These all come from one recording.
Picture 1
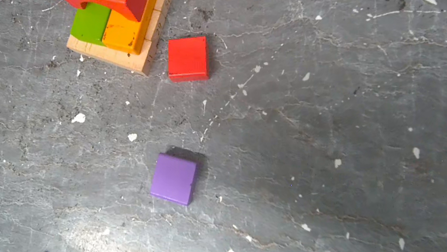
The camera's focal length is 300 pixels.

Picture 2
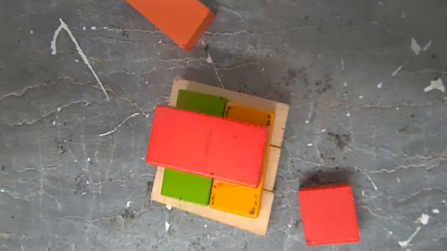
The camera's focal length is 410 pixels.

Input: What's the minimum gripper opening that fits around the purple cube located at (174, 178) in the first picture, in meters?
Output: approx. 0.029 meters
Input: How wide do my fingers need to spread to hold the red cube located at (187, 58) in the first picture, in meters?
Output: approx. 0.031 meters
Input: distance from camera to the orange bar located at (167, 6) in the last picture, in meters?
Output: approx. 0.269 meters
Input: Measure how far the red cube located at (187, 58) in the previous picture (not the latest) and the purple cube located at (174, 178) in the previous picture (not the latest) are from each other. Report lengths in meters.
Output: approx. 0.085 meters
